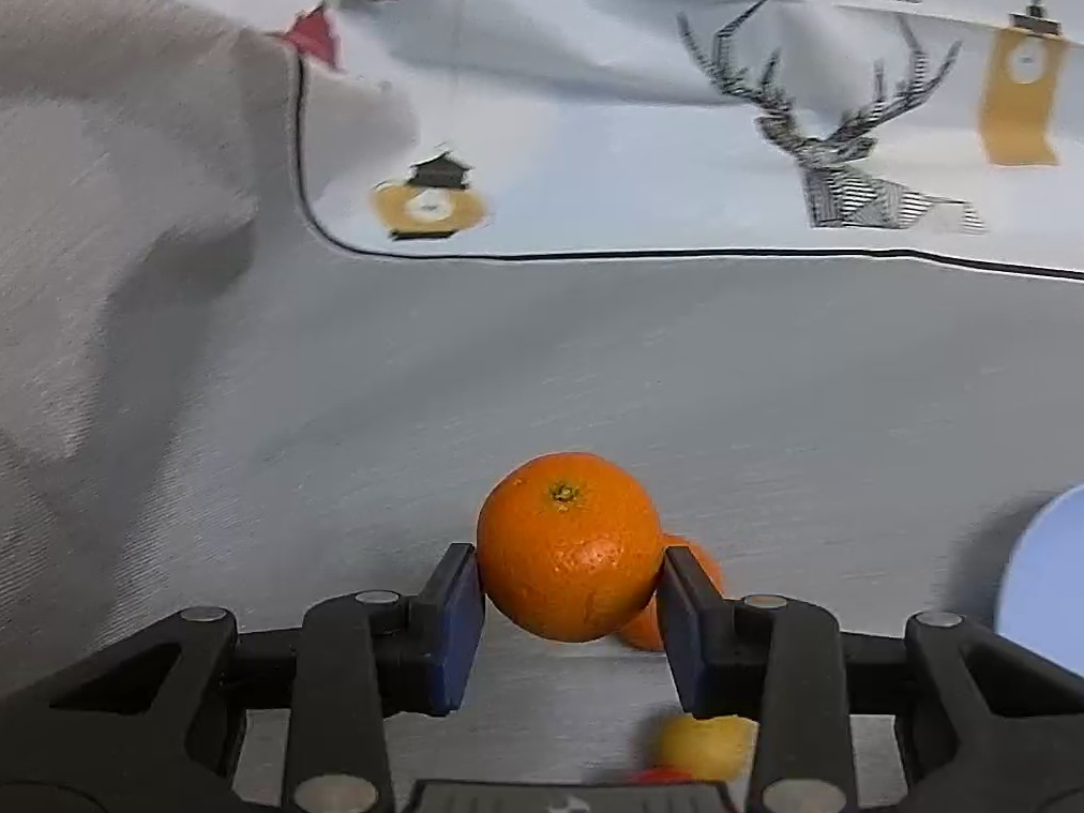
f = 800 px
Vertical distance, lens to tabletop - 24.6 centimetres
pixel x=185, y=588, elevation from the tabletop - 2.1 centimetres
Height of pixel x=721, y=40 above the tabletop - 5.8 centimetres
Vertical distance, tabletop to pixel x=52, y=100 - 15.0 centimetres
